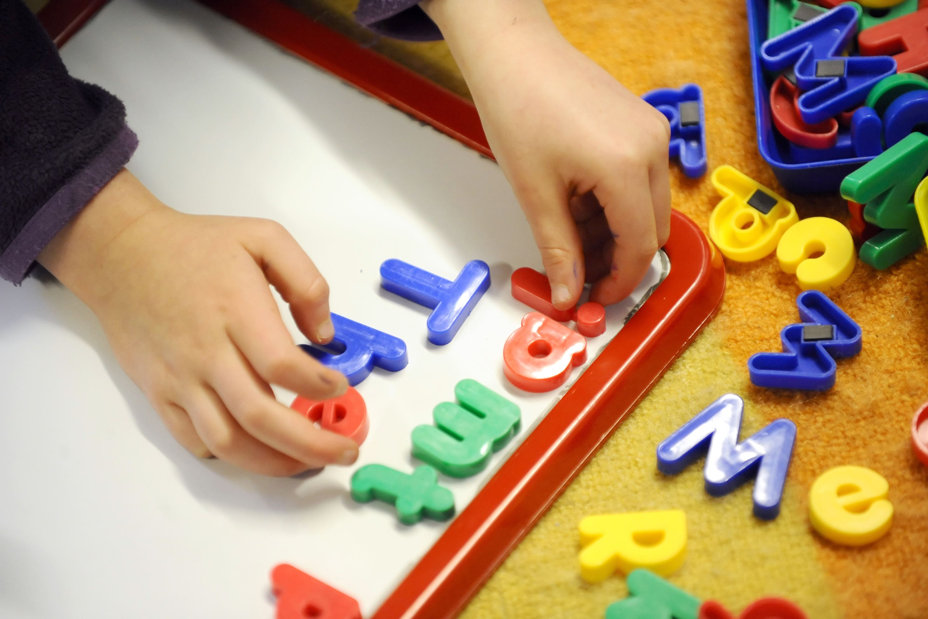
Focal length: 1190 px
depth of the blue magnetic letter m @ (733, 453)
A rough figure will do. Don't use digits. Thirty-five centimetres.
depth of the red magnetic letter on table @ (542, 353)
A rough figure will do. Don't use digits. Thirty-seven centimetres.
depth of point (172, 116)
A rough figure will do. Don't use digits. Forty-five centimetres.
